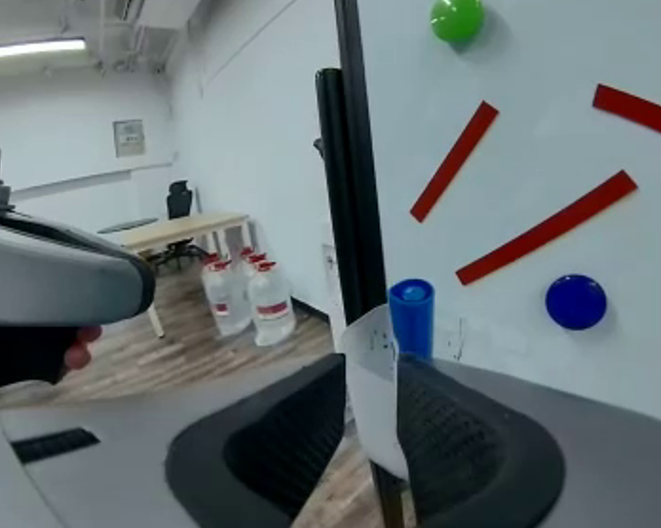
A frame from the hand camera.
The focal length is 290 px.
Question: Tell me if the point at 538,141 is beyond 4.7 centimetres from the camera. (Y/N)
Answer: Y.

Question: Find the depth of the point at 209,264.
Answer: 208.4 centimetres.

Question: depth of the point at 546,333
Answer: Its depth is about 13.0 centimetres.

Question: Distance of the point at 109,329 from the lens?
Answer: Looks like 242.3 centimetres.

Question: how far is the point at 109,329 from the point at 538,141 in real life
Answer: It's about 325.4 centimetres.

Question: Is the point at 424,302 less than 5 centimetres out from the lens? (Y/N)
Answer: N.

